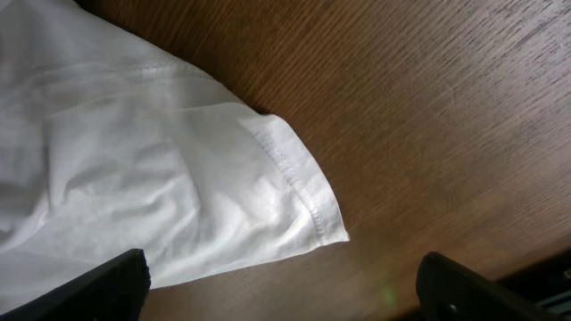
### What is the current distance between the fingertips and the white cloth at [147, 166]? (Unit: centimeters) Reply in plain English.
10.8 centimetres away.

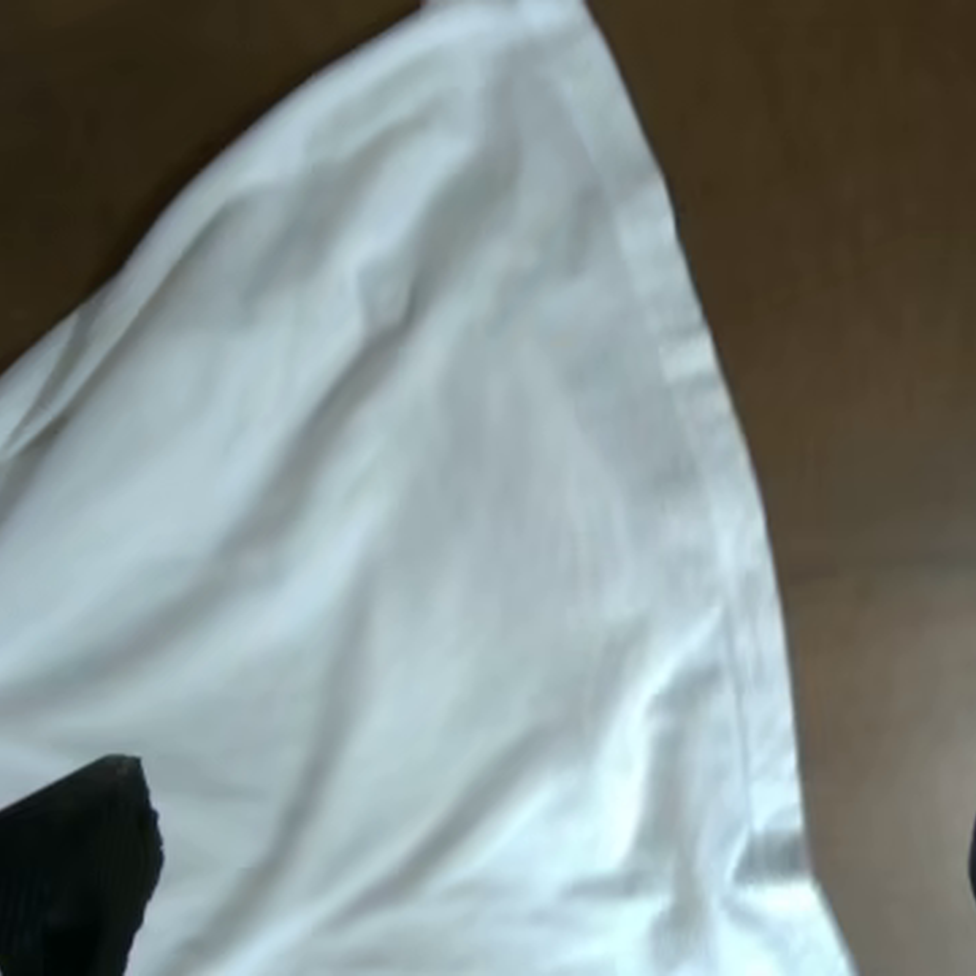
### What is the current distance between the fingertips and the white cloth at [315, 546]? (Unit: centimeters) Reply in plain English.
25.1 centimetres away.

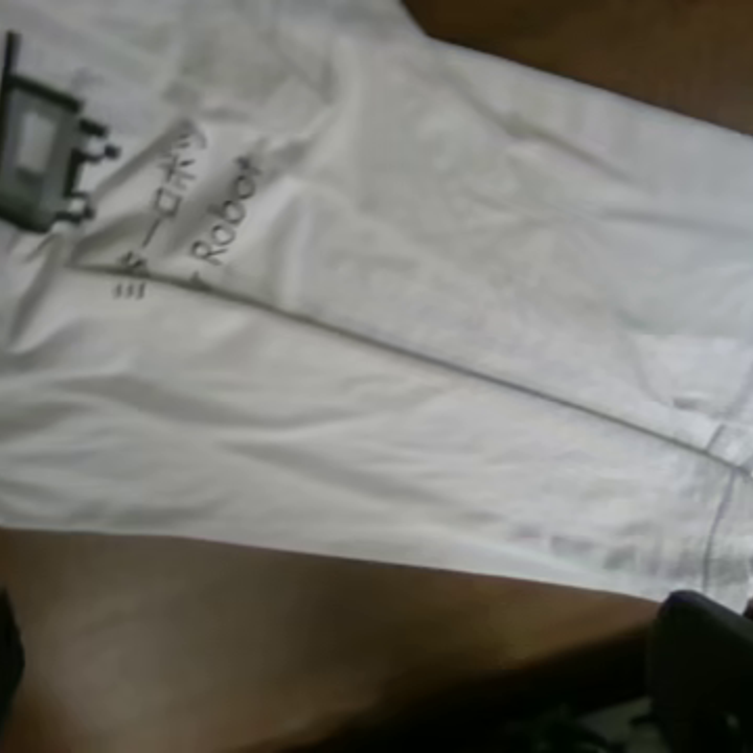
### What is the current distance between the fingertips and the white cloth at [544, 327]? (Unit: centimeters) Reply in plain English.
24.1 centimetres away.

